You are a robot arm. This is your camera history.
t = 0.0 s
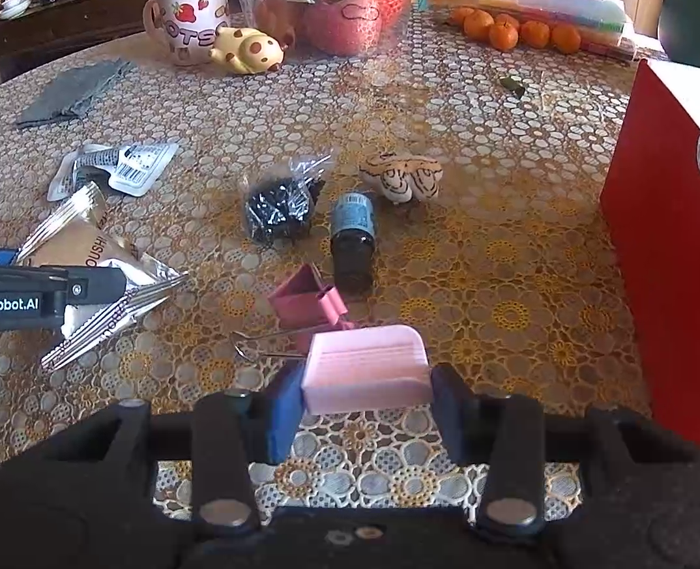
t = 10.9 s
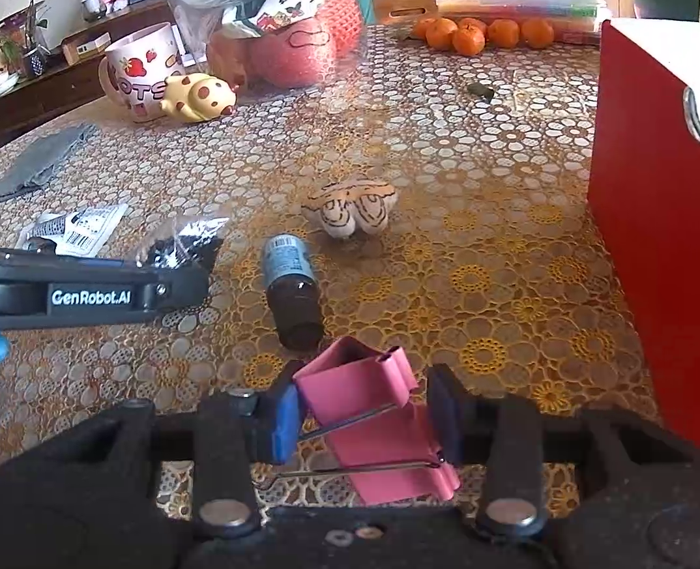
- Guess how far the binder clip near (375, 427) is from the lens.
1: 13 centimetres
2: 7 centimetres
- 1
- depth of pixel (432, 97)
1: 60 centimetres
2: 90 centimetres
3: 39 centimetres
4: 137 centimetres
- 3
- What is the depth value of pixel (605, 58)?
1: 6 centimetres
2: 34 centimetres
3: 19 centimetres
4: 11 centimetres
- 3
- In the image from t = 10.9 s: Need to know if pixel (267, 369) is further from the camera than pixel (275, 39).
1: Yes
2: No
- 2
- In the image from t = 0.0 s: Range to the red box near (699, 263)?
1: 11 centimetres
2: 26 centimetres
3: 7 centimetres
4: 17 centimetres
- 4
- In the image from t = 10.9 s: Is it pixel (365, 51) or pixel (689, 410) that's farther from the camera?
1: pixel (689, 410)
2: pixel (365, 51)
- 2
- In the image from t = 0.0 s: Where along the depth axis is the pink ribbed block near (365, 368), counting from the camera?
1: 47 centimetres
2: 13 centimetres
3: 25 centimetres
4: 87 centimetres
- 2
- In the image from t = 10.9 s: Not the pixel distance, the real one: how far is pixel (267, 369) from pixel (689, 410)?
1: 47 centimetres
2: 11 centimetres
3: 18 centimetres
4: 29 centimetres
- 3
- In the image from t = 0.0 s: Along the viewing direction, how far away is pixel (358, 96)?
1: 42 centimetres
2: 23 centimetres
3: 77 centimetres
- 1
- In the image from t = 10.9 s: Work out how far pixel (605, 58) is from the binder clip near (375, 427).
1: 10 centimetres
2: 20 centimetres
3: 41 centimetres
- 2
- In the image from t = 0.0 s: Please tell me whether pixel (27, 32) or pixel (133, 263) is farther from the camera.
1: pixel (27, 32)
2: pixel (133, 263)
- 1
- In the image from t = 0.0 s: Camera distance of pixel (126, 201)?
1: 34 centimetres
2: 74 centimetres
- 1
